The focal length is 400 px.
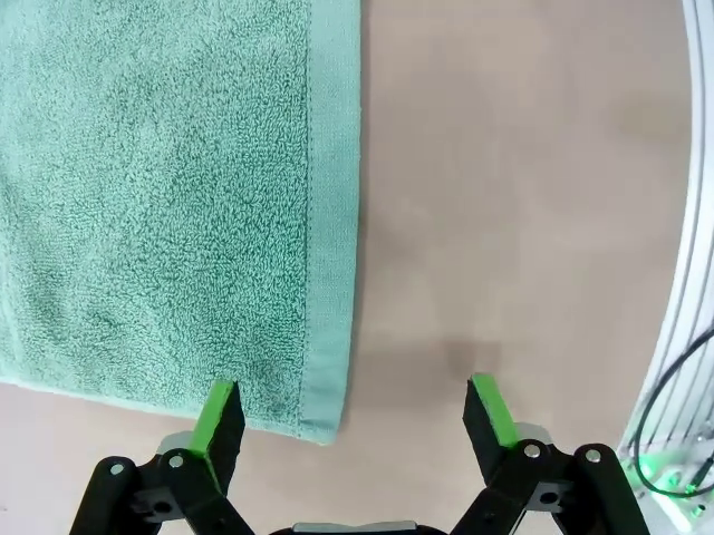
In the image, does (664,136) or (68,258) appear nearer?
(664,136)

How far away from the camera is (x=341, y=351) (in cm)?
15.0

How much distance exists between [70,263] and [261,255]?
0.092m

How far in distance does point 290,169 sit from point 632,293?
0.461 feet

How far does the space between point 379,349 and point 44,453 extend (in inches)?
9.17

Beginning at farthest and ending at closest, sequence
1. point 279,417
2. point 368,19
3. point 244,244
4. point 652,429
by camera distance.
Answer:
point 652,429
point 279,417
point 244,244
point 368,19

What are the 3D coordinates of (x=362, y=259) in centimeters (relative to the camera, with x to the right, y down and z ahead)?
(0.2, -0.5, 14.0)

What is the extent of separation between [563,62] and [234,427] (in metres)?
0.170

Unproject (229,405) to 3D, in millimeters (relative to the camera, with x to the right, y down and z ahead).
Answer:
(-42, 43, 125)

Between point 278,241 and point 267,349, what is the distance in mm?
43

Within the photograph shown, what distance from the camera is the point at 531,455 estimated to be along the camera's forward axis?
3.75 inches

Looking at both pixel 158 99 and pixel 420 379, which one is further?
pixel 420 379

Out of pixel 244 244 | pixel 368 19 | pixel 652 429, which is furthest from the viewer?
pixel 652 429

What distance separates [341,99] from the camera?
0.125 metres

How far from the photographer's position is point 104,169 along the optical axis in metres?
0.135

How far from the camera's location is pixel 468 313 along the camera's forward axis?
14.4 cm

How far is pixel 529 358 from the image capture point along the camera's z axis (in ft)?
0.485

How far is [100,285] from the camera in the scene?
0.488 feet

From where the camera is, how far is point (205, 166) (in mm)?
133

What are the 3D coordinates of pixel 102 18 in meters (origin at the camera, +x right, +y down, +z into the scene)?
(-0.102, -0.103, 0.116)

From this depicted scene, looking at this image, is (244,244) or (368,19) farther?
(244,244)

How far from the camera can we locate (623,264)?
135mm

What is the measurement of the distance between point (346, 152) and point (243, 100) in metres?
0.040
